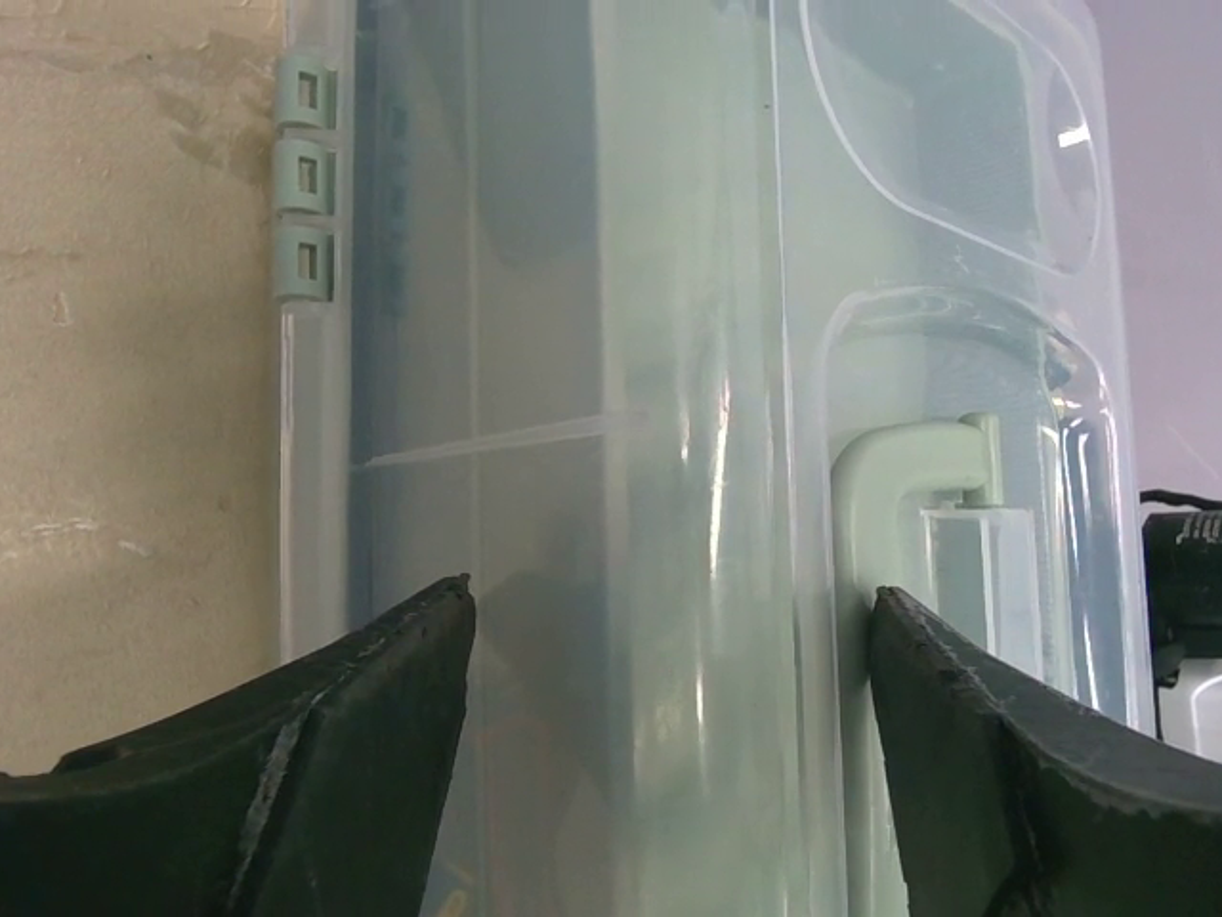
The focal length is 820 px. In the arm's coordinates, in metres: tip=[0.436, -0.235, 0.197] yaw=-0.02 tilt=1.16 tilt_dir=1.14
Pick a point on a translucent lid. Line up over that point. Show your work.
Translucent lid: at (705, 362)
Spot straight below the gripper: (671, 600)
Gap right in the image: about -0.011 m, after correcting for the viewing angle (in raw pixels, the point is right of the landing spot)
Gap up in the image: about 0.038 m
Image right, in the arm's axes = (cos(yaw), sin(yaw)) = (cos(-0.02), sin(-0.02)) = (1.000, -0.020)
Image up, in the arm's axes = (-sin(yaw), cos(yaw)) = (0.020, 1.000)
Move = gap right * image right + gap up * image up = -0.011 * (1.000, -0.020) + 0.038 * (0.020, 1.000) = (-0.010, 0.038) m
New position = tip + move = (0.436, -0.235) + (-0.010, 0.038) = (0.426, -0.197) m
Length of the move = sqrt((-0.010)^2 + 0.038^2) = 0.039 m
Already lined up (within 0.02 m)? 0.039 >= 0.02, so no
